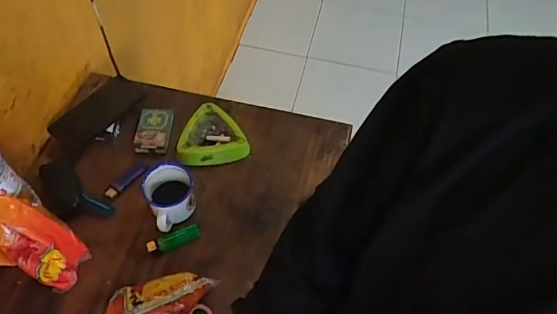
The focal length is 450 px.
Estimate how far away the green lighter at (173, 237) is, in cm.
69.3
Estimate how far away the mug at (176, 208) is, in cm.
69.7
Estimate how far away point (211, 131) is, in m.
0.766
